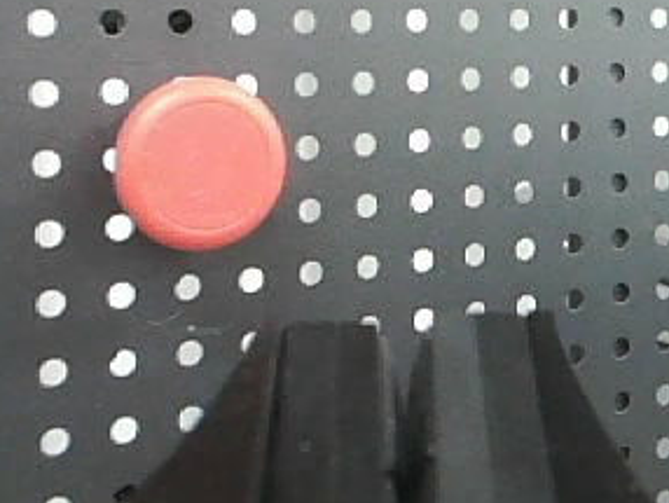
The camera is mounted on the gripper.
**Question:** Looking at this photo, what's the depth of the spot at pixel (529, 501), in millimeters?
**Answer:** About 87 mm.

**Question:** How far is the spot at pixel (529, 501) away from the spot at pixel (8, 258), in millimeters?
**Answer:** About 205 mm.

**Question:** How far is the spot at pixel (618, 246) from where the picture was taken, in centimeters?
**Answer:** About 34.1 cm.

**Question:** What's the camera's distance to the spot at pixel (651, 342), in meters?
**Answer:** About 0.348 m.

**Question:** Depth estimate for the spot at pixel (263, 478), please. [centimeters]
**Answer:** About 9.1 cm.

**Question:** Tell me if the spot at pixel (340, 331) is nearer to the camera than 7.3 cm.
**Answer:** No.

